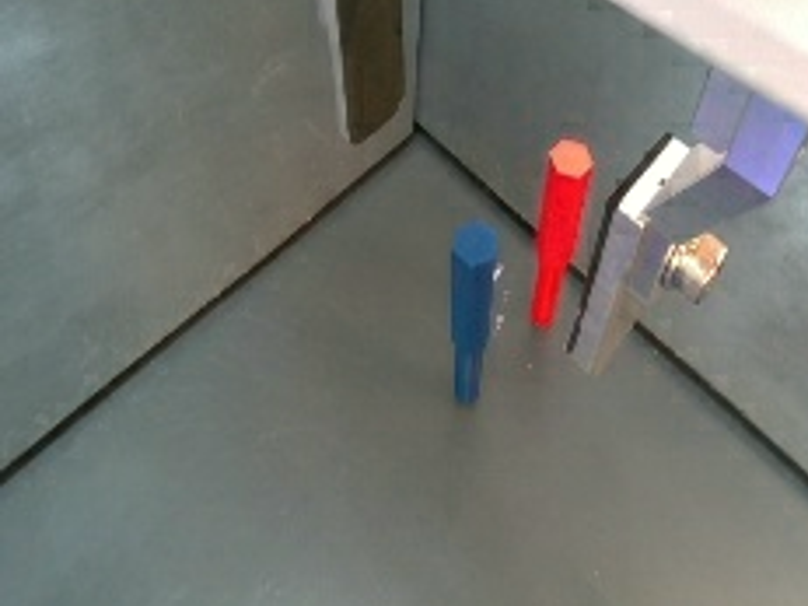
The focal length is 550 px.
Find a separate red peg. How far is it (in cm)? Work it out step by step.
Position in the image: (561, 232)
Edges: (535, 230), (580, 237)
Apparent span = sqrt((580 - 535)^2 + (237 - 230)^2) = 46 px
True span ≈ 2.5 cm
Depth = focal length * true span / apparent span = 550 * 2.5 / 46 = 29.9 cm
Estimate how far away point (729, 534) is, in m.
0.294
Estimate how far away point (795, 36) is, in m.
0.062
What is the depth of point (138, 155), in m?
0.333
